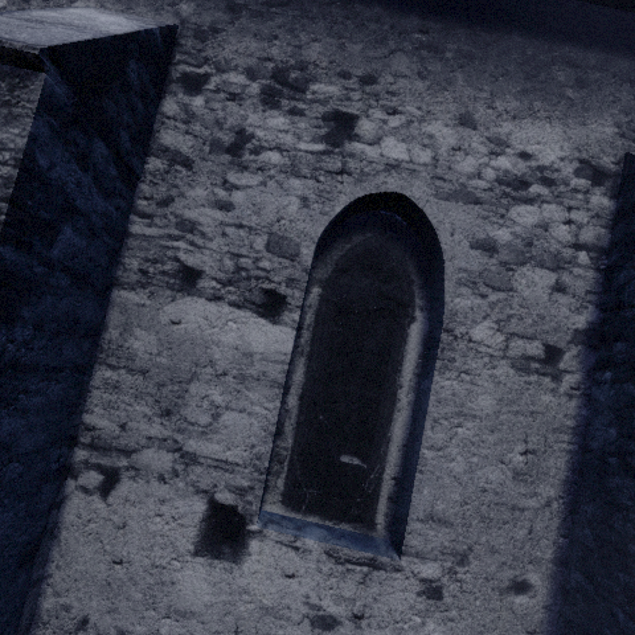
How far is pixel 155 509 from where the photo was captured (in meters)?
2.94

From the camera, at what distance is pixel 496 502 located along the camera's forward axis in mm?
3046

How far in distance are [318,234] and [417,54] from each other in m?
1.64

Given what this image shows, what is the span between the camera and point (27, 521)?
2.54 m

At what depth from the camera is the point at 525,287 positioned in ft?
10.8

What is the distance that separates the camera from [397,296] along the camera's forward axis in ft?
11.9

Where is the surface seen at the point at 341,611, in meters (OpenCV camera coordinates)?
(0.17, 2.12, 2.89)

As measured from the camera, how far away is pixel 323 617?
9.44 ft

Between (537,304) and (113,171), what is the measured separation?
3.19 m

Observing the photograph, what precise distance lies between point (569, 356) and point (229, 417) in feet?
8.49

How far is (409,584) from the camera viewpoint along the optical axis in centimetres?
294

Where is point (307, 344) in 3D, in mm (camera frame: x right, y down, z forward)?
(-89, 238, 3542)

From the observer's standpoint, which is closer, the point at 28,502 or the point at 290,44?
the point at 28,502

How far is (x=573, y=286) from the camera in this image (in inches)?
130

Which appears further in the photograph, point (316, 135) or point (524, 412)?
point (316, 135)

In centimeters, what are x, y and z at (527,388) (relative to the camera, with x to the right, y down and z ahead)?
(156, 54, 318)

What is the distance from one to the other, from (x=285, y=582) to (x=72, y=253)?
2.65 meters

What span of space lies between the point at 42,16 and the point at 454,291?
127 inches

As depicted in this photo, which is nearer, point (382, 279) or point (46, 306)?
point (46, 306)

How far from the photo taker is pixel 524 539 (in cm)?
301

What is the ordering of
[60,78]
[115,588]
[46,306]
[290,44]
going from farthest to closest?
1. [290,44]
2. [115,588]
3. [46,306]
4. [60,78]

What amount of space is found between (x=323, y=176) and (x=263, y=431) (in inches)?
78.4

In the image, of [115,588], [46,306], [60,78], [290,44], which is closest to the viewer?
[60,78]
